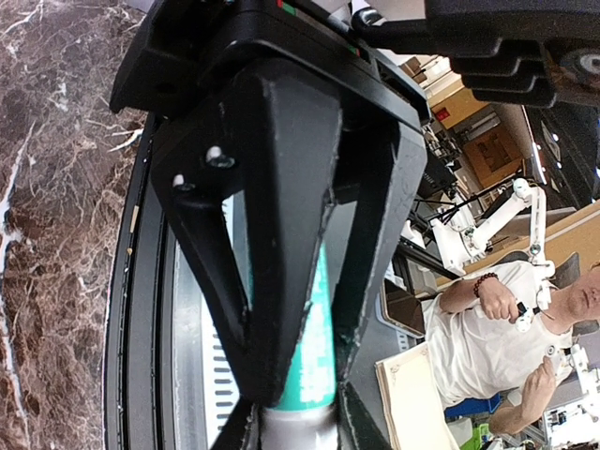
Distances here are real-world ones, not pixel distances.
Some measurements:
1. dist the point at <446, 301> to the point at <434, 307>?
0.055 metres.
2. I want the one farther from the camera, the point at <96, 74> or the point at <430, 321>.
The point at <430, 321>.
3. Depth check: which is nearer the camera, the point at <522, 286> or the point at <558, 216>?
The point at <522, 286>.
